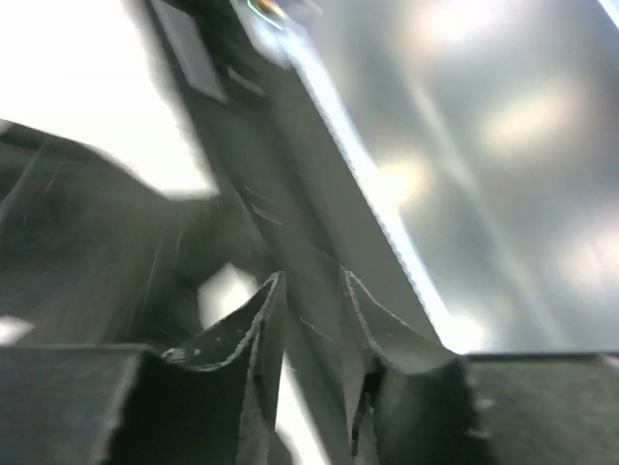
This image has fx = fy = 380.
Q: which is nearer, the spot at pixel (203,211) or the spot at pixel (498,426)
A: the spot at pixel (498,426)
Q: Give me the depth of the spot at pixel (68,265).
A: approx. 38.0 cm
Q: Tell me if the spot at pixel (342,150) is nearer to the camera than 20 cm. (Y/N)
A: N
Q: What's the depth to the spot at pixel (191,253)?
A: approx. 39.1 cm
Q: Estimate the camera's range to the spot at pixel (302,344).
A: approx. 37.6 cm
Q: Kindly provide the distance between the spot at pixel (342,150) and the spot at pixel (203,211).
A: approx. 16.2 cm
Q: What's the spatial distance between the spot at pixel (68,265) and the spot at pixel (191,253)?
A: approx. 12.3 cm
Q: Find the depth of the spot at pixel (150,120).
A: approx. 42.1 cm
